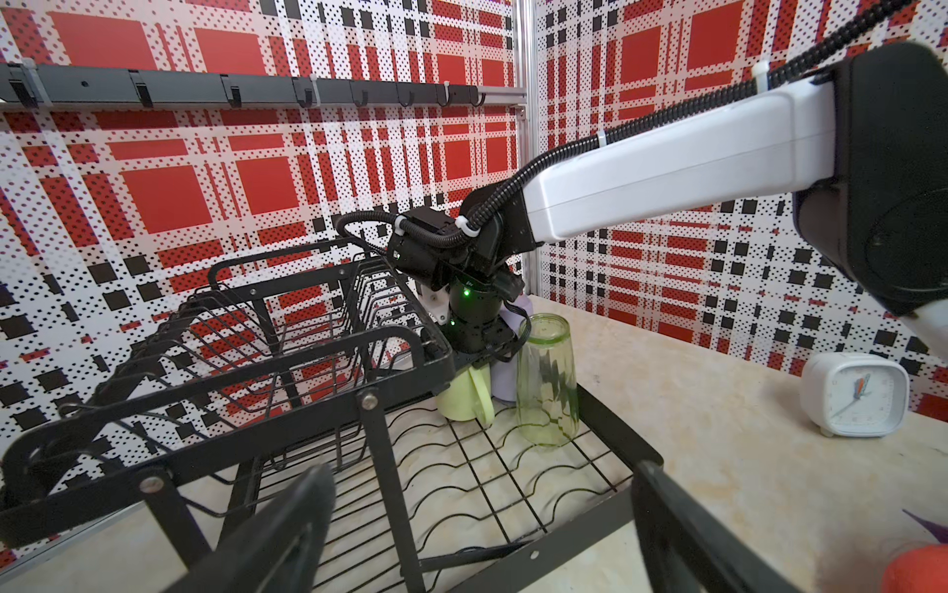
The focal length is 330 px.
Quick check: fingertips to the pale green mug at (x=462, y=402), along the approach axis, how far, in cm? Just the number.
26.6
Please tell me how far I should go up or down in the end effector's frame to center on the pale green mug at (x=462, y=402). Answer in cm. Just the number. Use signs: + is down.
22.8
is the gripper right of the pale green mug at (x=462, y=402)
Yes.
